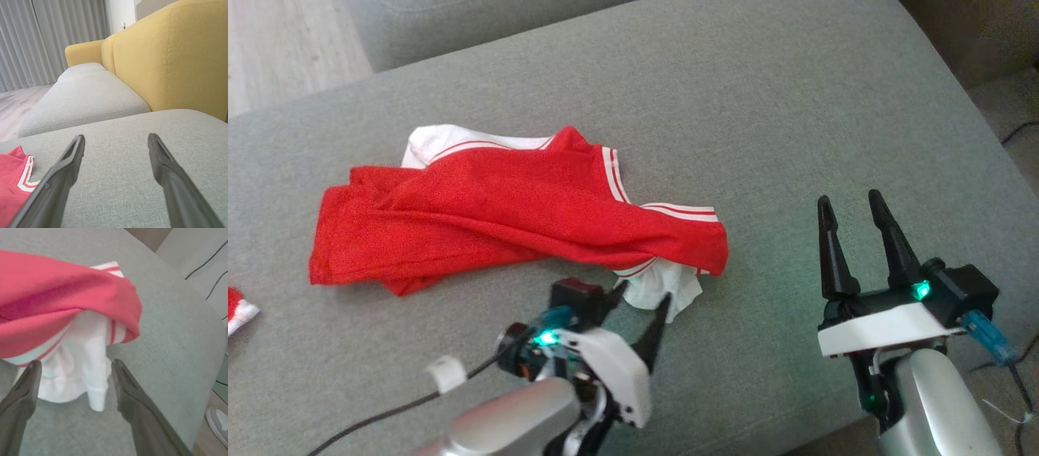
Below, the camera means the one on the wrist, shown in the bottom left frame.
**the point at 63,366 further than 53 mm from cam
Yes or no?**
yes

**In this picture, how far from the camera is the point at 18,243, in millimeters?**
199 mm

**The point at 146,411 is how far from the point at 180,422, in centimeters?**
15.8 cm

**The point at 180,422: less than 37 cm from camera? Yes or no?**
yes

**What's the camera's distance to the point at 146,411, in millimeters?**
74 mm

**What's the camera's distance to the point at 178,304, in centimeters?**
36.5 cm

